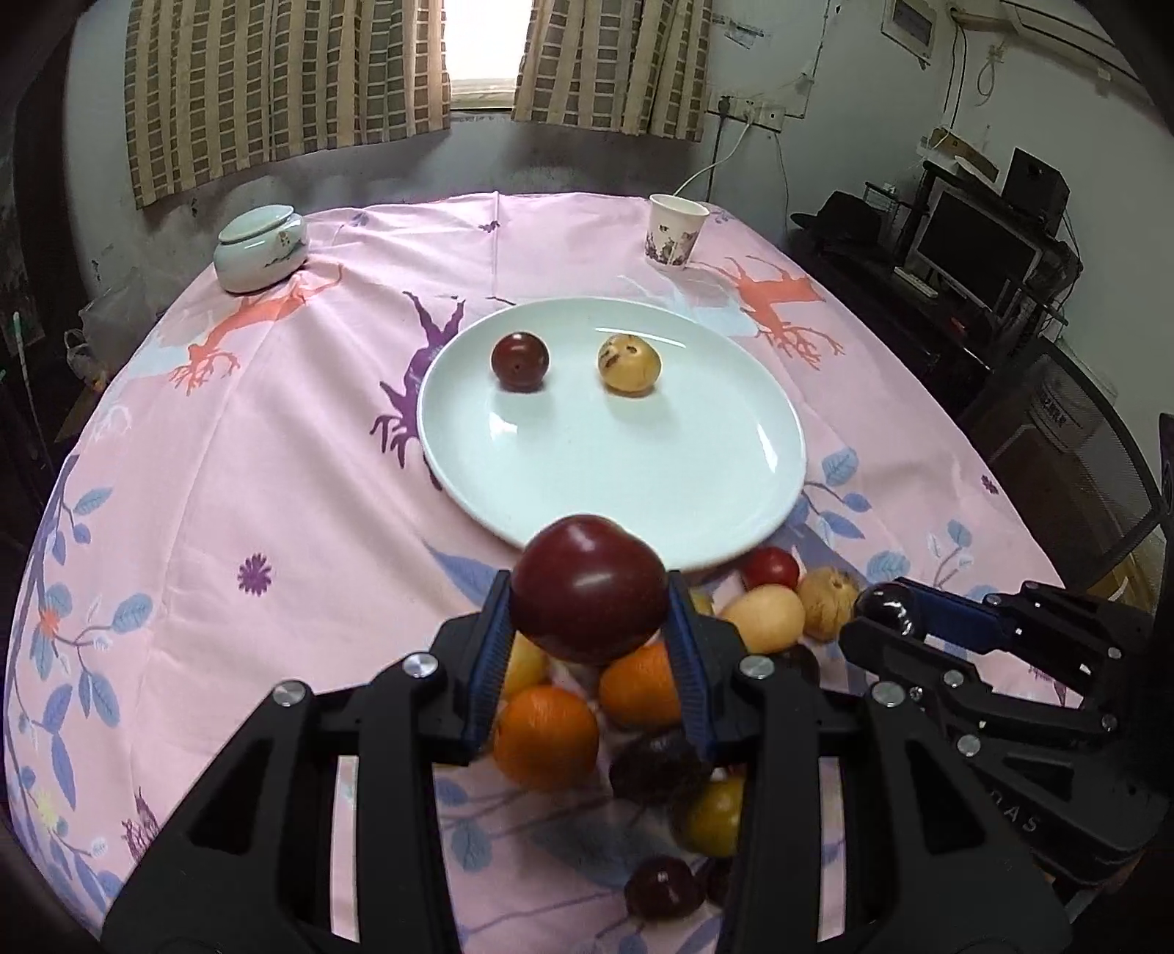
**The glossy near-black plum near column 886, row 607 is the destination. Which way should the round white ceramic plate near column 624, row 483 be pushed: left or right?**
right

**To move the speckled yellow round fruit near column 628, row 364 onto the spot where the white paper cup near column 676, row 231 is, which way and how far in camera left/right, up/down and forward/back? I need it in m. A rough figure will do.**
0.07 to the right / 0.20 up / 0.15 forward

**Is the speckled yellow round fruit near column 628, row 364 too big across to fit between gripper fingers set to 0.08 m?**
no

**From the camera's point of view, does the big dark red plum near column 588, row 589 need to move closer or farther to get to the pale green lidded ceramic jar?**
farther

